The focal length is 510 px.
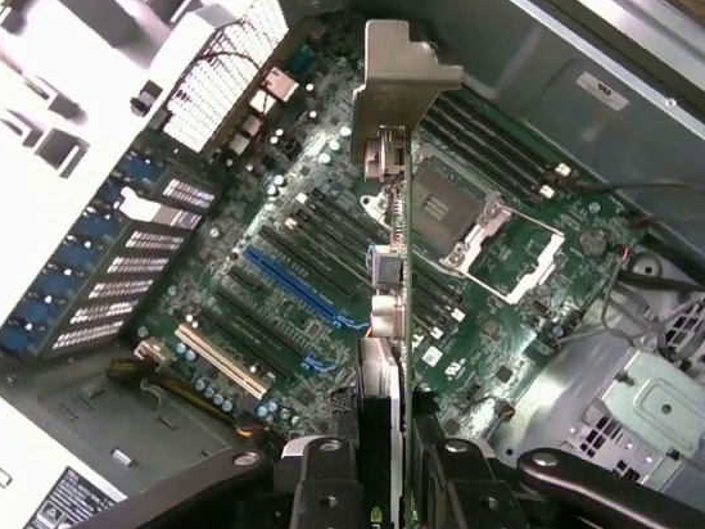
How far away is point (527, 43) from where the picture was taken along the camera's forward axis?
290mm

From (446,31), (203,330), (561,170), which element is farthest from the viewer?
(203,330)

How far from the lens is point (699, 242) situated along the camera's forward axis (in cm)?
36.8

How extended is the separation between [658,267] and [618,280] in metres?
0.036

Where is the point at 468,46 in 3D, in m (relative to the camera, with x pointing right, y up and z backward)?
(0.081, 0.152, -0.349)

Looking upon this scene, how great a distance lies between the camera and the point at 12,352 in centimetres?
30.0

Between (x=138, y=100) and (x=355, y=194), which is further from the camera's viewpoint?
(x=355, y=194)

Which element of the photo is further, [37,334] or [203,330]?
[203,330]

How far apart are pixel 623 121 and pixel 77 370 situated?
38.0cm

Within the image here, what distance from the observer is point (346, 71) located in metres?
0.402

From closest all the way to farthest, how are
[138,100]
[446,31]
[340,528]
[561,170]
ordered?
1. [340,528]
2. [138,100]
3. [446,31]
4. [561,170]

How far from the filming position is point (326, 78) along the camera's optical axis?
402 mm

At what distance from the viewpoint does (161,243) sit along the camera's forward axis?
36.2 cm

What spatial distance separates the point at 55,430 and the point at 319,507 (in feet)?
0.827

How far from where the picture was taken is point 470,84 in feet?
1.295

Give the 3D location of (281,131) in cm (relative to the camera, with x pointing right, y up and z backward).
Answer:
(-5.5, 10.3, -39.3)

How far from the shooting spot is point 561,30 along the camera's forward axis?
0.814ft

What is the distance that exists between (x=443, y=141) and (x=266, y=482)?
340 mm

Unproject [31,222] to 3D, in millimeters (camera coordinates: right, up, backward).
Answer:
(-276, 36, -431)

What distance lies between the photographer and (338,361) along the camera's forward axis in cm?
40.1

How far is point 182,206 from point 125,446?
0.159m

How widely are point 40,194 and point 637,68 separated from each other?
1.476ft

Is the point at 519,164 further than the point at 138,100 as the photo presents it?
Yes
